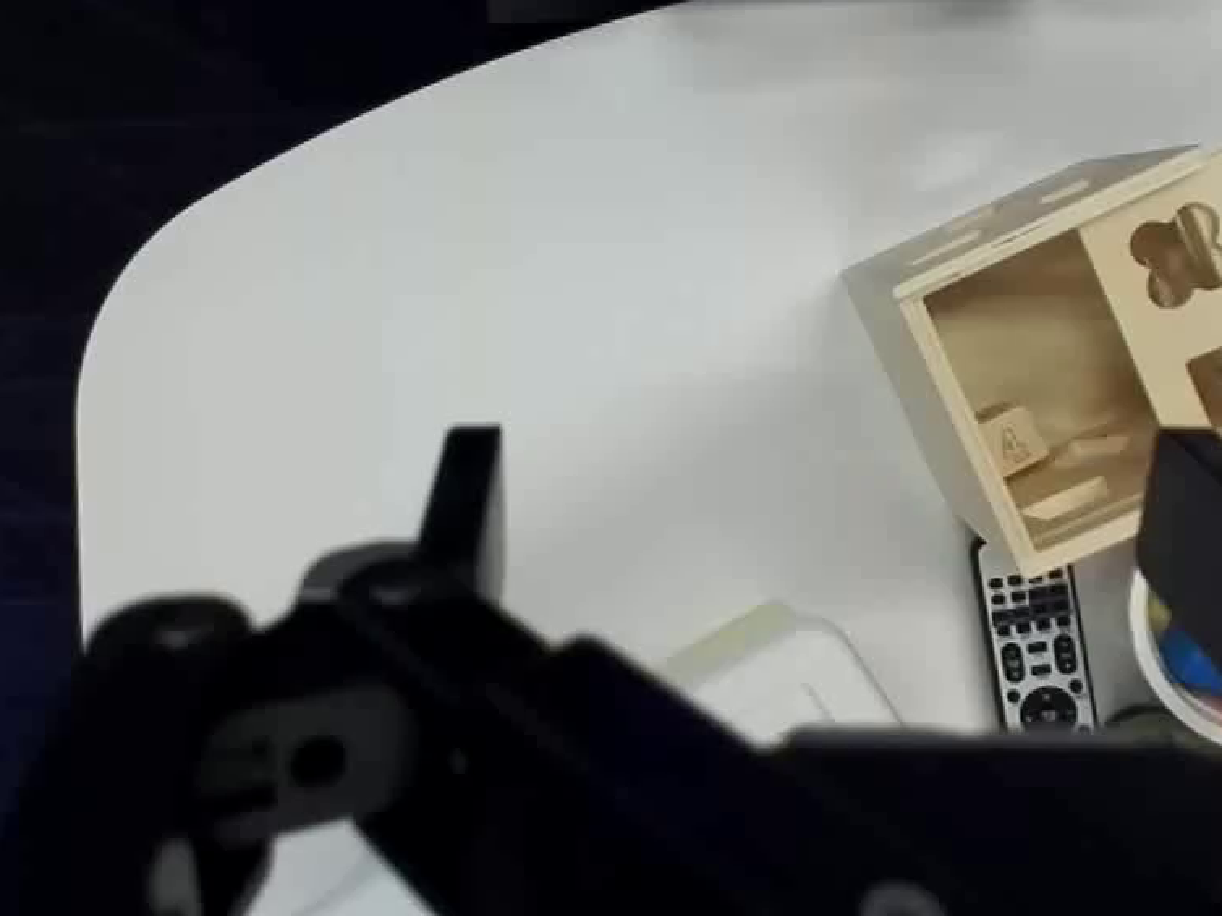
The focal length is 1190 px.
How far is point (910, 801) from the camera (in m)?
0.090
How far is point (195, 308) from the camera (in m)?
0.670
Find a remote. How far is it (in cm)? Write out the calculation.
Location: (1023, 602)
Edge pixels: (988, 643), (1081, 628)
Size in pixels = √((1081 - 988)² + (643 - 628)²) = 94 px
Physical size ≈ 4.8 cm
Distance from the camera = focal length × physical size / size in pixels = 1190 × 4.8 / 94 = 60.8 cm
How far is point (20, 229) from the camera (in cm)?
152.4
